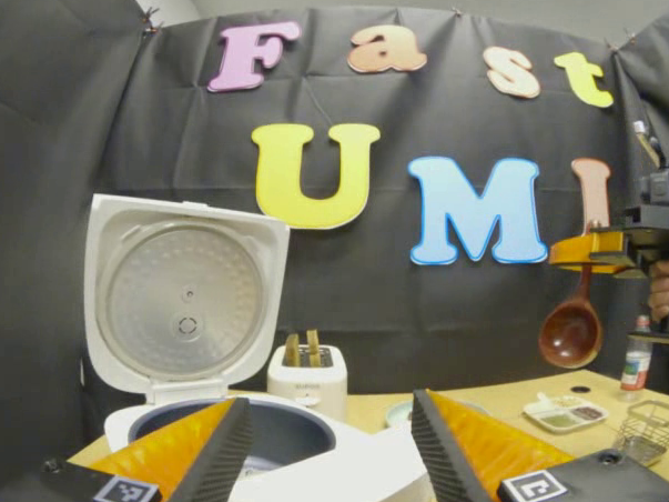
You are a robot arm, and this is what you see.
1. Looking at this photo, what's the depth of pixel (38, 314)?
Its depth is about 0.648 metres.
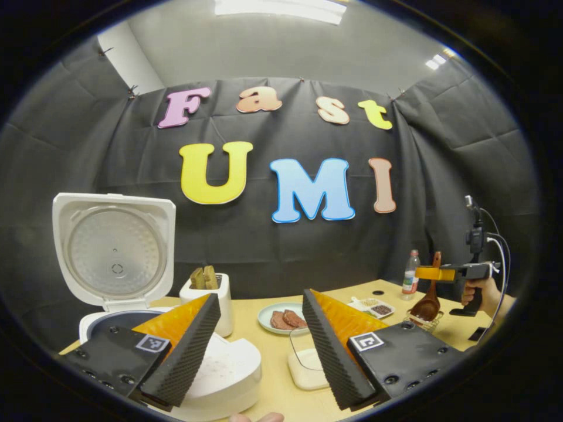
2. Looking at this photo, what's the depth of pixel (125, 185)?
Its depth is about 0.670 metres.
